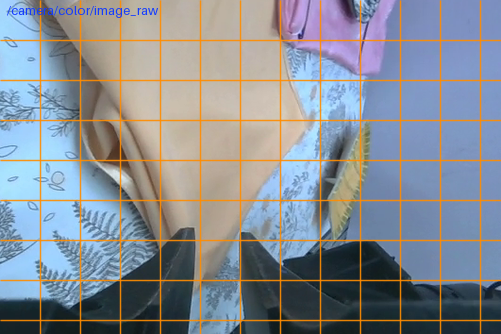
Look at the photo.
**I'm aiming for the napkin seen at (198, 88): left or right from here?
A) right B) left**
B)

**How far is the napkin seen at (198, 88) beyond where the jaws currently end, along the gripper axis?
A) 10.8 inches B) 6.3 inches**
B)

